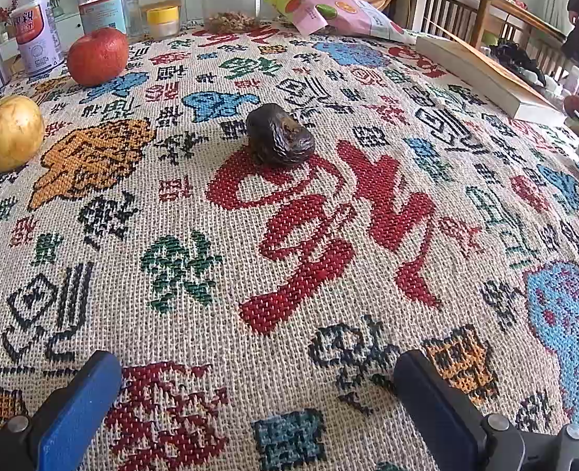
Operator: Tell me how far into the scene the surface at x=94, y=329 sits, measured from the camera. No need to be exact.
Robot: 0.11 meters
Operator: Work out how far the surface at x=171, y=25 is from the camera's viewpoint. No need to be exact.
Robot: 0.36 meters
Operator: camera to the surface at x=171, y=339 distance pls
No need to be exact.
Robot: 0.11 meters
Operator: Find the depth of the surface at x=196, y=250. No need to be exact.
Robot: 0.14 meters
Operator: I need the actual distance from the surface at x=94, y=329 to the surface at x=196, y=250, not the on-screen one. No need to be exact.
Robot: 0.06 meters
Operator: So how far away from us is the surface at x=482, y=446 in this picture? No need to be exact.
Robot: 0.05 meters
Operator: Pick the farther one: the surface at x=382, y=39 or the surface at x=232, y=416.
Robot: The surface at x=382, y=39
